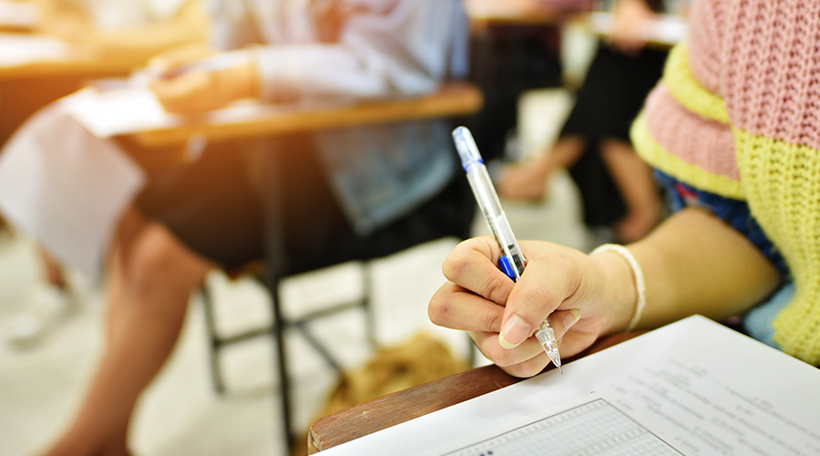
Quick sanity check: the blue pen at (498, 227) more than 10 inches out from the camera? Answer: Yes
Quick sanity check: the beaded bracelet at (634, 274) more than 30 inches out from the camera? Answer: No
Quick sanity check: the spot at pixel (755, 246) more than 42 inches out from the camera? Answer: No
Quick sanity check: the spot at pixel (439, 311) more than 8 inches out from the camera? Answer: Yes
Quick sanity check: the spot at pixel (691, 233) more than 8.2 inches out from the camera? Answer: Yes
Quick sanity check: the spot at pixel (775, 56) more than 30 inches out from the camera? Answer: No
